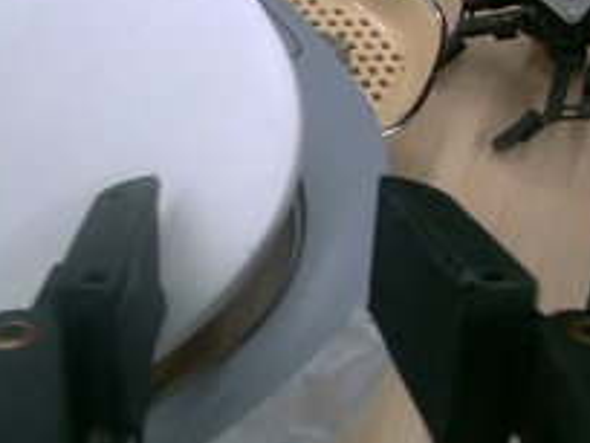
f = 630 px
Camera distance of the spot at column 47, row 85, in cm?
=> 12.5
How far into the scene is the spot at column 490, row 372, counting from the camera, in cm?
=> 7.6
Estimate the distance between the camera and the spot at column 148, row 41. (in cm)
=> 13.0
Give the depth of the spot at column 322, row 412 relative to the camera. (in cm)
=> 19.2
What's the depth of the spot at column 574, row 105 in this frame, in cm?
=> 49.6
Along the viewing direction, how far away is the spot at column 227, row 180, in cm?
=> 11.2
